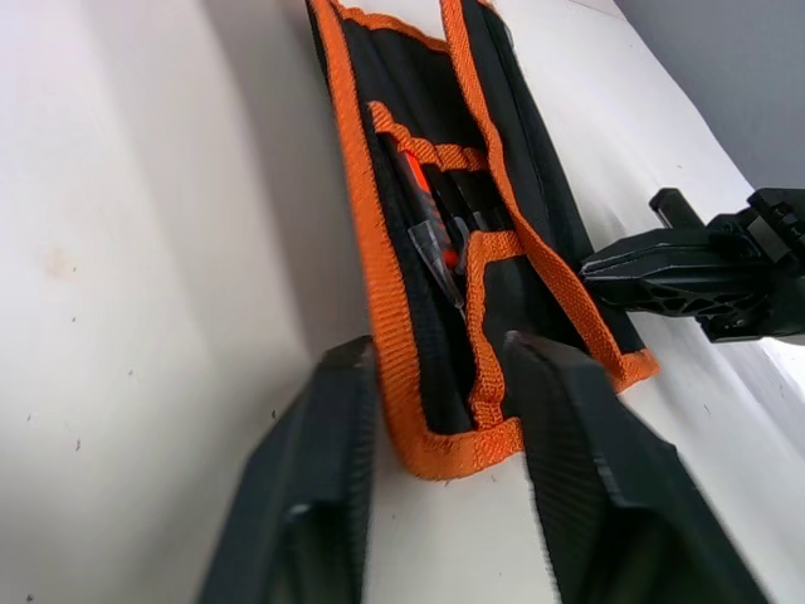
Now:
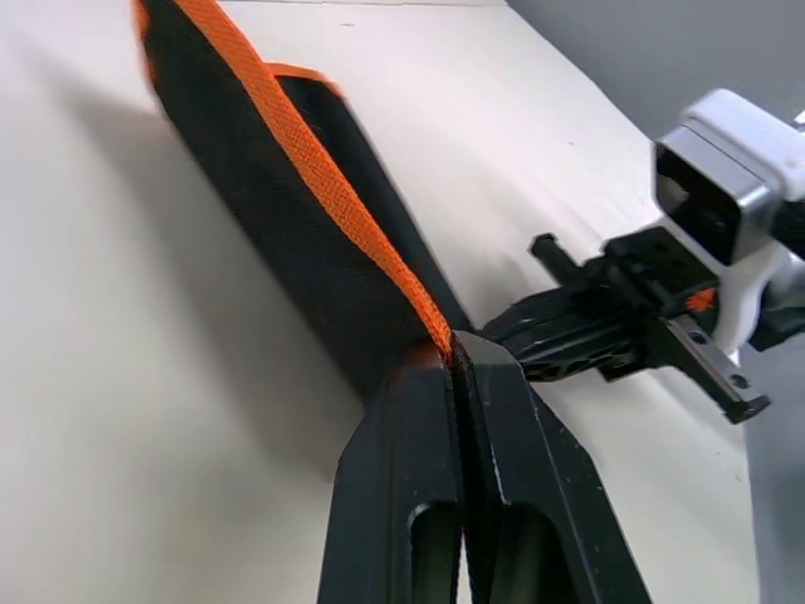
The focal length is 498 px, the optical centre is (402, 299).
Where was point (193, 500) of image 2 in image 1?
[293, 393]
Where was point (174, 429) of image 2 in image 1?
[283, 317]
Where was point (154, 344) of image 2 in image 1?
[274, 227]
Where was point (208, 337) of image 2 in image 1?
[326, 237]
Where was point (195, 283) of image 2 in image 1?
[320, 181]
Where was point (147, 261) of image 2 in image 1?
[277, 146]
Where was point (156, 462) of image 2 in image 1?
[262, 344]
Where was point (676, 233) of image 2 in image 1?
out of view
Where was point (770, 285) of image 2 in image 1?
out of view
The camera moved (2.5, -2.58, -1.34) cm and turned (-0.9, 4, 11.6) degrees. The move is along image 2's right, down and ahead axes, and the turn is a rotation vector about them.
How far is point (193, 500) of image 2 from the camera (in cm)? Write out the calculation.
Same point in image 1: (293, 393)
Lens distortion: small
Without the rotation = (293, 393) rotated by (0.9, -4, -11.6) degrees = (277, 410)
Shift in y = 410 - 500 = -90 px
Pixels from centre = 410 - 299 = 111 px
Depth = (focal length * move down - pixels from centre * move ahead) / shift = (498 * (-2.58) - 111 * (-1.34)) / (-90) = (-1284.84 - (-148.74)) / (-90) = -1136.1 / (-90) = 12.6 cm
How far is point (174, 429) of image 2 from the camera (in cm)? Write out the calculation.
Same point in image 1: (283, 317)
Lens distortion: small
Without the rotation = (283, 317) rotated by (0.9, -4, -11.6) degrees = (251, 337)
Shift in y = 337 - 429 = -92 px
Pixels from centre = 337 - 299 = 38 px
Depth = (focal length * move down - pixels from centre * move ahead) / shift = (498 * (-2.58) - 38 * (-1.34)) / (-92) = (-1284.84 - (-50.92)) / (-92) = -1233.92 / (-92) = 13.4 cm
